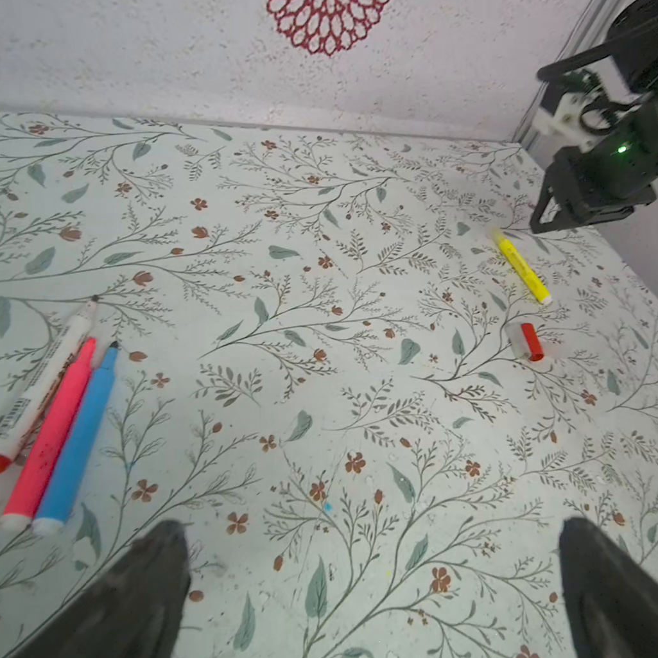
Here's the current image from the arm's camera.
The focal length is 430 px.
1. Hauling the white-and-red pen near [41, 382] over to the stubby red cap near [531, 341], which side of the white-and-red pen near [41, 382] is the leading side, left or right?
Right
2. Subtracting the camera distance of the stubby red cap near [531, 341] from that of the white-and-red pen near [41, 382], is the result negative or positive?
Negative
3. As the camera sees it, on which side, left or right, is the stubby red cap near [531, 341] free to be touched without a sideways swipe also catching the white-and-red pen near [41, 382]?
Right
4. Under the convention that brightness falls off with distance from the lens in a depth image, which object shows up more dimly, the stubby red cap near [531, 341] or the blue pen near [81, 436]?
The stubby red cap
